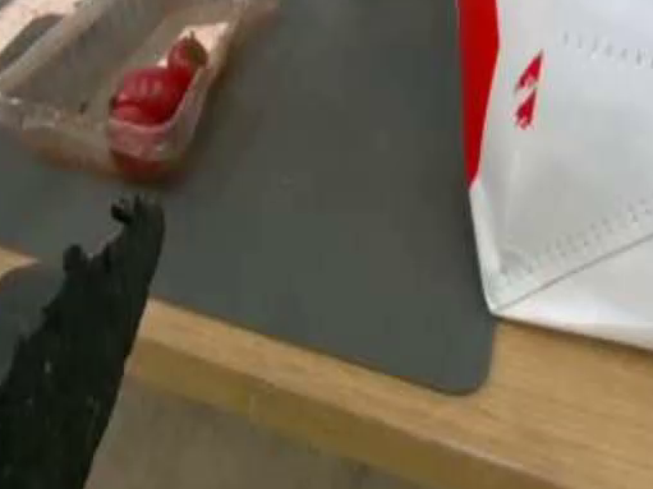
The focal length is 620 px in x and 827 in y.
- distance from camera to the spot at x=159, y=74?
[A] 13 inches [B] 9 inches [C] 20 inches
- A
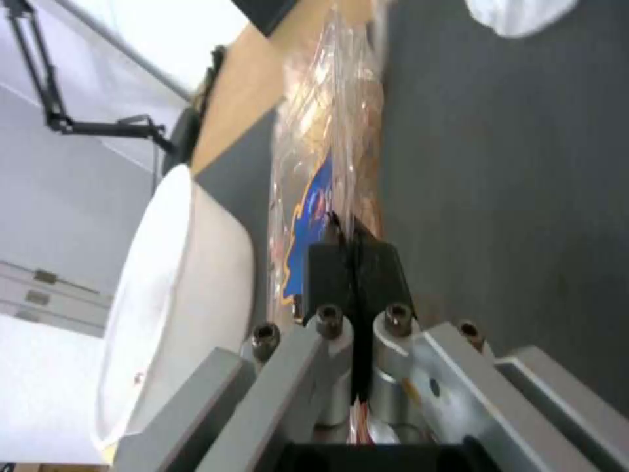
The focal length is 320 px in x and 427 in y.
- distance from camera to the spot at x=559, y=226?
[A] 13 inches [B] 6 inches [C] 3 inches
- B
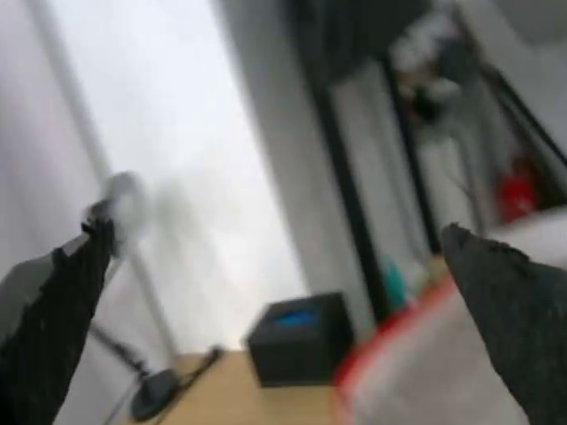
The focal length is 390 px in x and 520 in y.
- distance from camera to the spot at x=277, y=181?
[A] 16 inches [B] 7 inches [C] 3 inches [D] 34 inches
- D
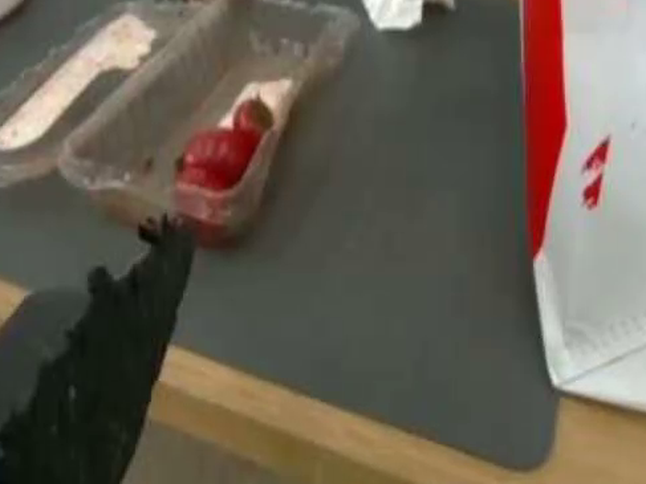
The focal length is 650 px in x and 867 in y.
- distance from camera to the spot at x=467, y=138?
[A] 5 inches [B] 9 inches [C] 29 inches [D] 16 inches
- D
